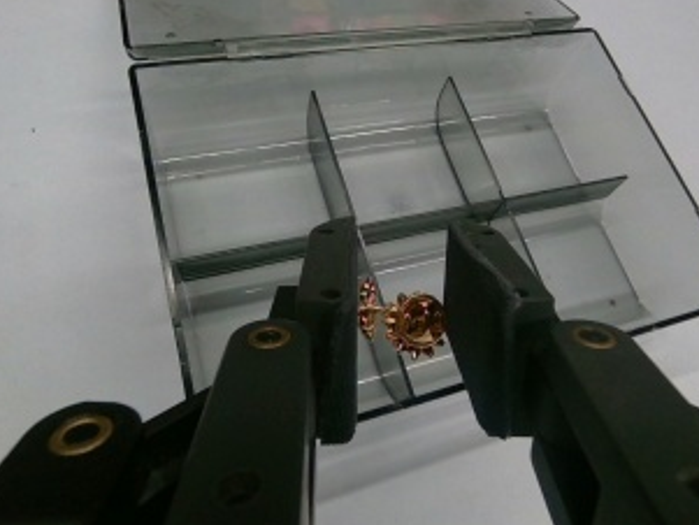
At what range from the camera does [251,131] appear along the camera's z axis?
20.7cm

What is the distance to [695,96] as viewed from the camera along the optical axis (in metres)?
0.26

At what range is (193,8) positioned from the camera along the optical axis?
0.640 feet

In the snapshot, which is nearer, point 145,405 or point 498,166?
point 145,405

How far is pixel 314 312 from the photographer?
0.258 ft

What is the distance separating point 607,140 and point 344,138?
0.11m

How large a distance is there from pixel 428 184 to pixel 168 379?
0.12m

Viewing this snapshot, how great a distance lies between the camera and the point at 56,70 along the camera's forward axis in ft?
0.67

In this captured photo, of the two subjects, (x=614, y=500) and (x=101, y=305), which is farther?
(x=101, y=305)

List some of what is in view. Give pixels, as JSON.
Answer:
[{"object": "clear smoky-grey plastic compartment box", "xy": [433, 200]}]

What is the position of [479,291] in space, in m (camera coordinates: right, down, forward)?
(0.023, 0.005, 0.088)

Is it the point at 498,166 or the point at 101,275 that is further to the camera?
the point at 498,166

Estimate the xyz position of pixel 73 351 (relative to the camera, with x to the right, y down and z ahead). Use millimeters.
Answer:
(-89, 29, 166)

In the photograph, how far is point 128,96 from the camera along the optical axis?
0.21 metres

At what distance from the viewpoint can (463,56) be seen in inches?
7.81

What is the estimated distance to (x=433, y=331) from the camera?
103 millimetres

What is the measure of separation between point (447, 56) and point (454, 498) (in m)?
0.16
